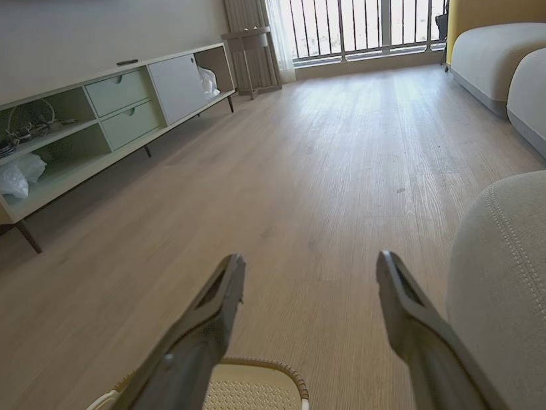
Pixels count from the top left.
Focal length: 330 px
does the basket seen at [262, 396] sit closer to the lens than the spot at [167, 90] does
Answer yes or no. Yes
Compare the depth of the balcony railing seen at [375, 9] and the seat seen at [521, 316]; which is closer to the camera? The nearer one is the seat.
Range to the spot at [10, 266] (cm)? Depth: 121 centimetres.
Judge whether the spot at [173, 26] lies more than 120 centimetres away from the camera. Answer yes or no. Yes
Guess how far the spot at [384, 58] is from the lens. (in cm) About 310 centimetres from the camera.
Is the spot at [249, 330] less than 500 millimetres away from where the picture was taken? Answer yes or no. No
